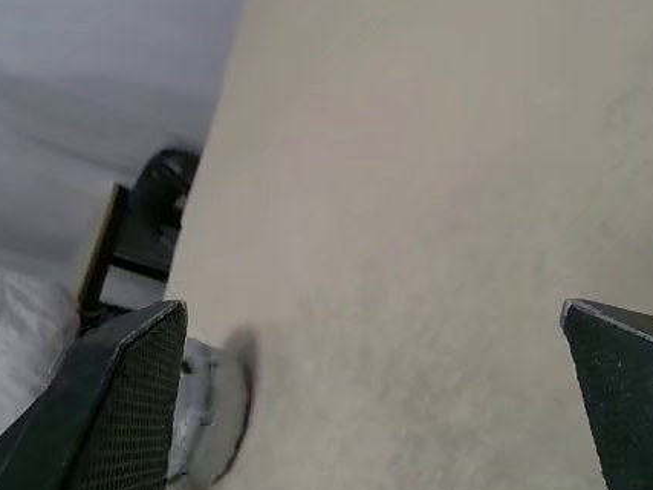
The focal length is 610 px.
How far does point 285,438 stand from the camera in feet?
0.960

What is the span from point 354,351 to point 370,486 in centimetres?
5.9

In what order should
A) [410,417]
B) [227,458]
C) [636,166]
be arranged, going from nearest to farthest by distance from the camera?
[636,166]
[410,417]
[227,458]

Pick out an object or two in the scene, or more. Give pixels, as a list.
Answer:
- dark seat [149,215]

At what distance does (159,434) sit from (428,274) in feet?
0.545

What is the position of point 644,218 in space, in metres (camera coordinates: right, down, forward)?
(0.085, -0.007, 0.166)

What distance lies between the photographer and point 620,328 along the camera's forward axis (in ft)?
0.280

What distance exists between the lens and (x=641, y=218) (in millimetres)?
167

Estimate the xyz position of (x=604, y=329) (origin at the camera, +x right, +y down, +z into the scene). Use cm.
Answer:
(4.0, 1.2, 9.0)

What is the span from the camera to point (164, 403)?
9.0 centimetres

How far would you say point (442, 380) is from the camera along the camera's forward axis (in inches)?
8.39

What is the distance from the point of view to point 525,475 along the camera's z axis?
0.171 meters

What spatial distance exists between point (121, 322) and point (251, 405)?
0.259 meters

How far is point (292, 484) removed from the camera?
0.895ft

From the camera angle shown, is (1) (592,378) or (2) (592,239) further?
(2) (592,239)

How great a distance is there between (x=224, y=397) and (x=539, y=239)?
0.201m

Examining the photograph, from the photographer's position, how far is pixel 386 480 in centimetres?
22.1

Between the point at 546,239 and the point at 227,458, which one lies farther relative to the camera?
the point at 227,458
